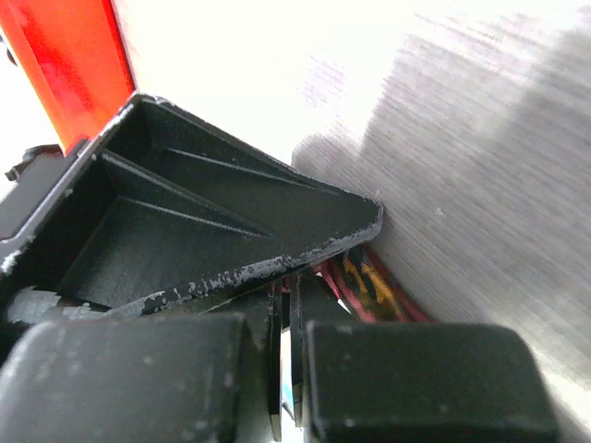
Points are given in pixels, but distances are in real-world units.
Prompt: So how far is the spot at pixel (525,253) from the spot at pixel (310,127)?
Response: About 0.080 m apart.

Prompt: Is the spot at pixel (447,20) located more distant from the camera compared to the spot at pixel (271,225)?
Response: No

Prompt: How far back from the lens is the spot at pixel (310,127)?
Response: Close to 0.131 m.

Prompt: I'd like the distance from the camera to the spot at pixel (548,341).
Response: Estimated at 0.086 m.

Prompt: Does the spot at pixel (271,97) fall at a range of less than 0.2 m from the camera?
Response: Yes

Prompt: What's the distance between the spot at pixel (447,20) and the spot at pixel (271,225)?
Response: Best guess: 0.065 m.

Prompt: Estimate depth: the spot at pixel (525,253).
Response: Close to 0.082 m.

